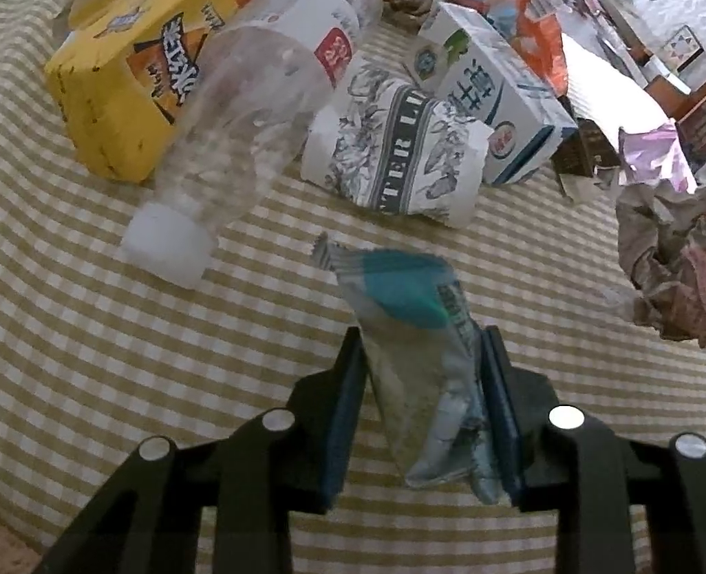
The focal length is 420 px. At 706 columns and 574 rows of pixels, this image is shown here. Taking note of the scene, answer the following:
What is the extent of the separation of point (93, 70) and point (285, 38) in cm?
7.1

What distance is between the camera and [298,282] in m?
0.17

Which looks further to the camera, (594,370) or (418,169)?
(594,370)

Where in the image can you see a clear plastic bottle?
[263,102]

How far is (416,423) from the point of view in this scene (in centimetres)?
10.2

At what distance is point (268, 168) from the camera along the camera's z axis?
148 millimetres

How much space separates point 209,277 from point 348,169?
75 millimetres

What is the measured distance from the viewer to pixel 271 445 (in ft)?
0.26

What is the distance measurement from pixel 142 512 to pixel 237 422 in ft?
0.25

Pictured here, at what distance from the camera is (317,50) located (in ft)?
0.46

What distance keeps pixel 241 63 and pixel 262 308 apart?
0.09m

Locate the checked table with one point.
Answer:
(50, 310)

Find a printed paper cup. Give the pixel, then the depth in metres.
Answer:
(392, 153), 0.173 metres

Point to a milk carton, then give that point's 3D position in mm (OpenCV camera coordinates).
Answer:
[490, 90], at (70, -103, 196)

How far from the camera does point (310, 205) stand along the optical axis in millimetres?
184

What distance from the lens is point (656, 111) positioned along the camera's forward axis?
1.257 ft

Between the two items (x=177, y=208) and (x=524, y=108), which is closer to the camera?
(x=177, y=208)

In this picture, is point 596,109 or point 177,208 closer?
point 177,208

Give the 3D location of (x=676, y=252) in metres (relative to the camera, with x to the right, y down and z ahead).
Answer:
(0.139, -0.011, 0.144)

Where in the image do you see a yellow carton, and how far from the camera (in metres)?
(153, 43), 0.125 metres

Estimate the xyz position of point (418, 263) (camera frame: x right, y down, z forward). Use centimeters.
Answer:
(1.7, -0.6, 11.2)

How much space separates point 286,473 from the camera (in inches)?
2.99
